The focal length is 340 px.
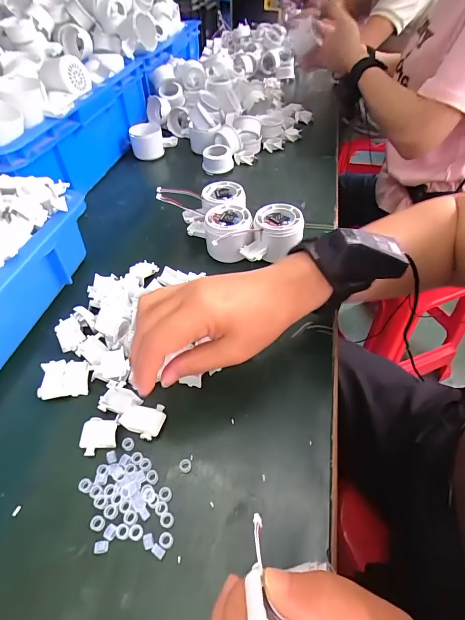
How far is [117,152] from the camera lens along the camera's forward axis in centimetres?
60.4

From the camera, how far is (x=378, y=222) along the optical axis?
0.337m

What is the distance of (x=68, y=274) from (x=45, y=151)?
0.176 metres

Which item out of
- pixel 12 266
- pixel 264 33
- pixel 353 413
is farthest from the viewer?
pixel 264 33

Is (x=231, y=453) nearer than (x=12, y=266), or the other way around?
(x=231, y=453)

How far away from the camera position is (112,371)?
30.9cm

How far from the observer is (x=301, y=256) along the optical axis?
0.284 metres

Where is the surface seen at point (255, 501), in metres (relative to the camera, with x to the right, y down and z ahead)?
(0.017, 0.139, 0.248)

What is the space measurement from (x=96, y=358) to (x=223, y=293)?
6.43 inches

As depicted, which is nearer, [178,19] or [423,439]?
[423,439]

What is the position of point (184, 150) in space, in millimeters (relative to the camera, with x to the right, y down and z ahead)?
(-92, -301, 646)

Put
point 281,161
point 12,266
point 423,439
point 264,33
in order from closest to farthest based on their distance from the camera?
1. point 12,266
2. point 423,439
3. point 281,161
4. point 264,33

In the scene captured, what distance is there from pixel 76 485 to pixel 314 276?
243 millimetres

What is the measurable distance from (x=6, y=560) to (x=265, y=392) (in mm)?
218

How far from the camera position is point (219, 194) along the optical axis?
1.453 ft

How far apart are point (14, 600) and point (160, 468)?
113mm

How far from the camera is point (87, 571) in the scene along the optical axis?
22.4 centimetres

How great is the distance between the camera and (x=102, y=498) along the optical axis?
0.251m

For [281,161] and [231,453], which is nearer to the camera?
[231,453]

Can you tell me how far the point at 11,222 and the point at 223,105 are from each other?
1.627 ft

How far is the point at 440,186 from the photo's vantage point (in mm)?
662

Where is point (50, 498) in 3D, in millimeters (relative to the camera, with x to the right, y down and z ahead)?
(-135, 140, 254)

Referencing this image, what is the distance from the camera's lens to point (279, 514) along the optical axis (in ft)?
0.792
